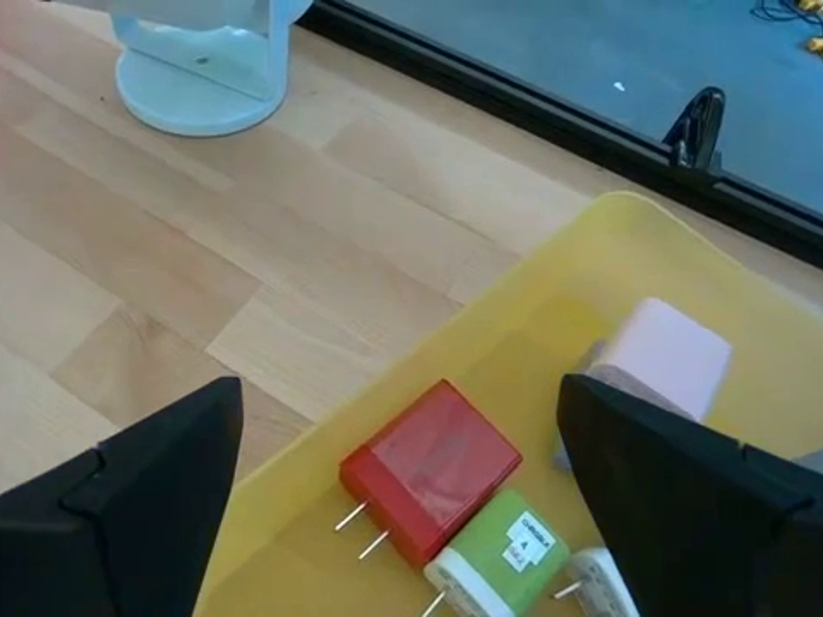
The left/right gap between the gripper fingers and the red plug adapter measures 0.5 in right.
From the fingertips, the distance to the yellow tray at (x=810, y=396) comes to 10.7 in.
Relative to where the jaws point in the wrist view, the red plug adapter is 2.9 in down.
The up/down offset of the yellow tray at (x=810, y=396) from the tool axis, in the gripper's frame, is 3.2 in down.
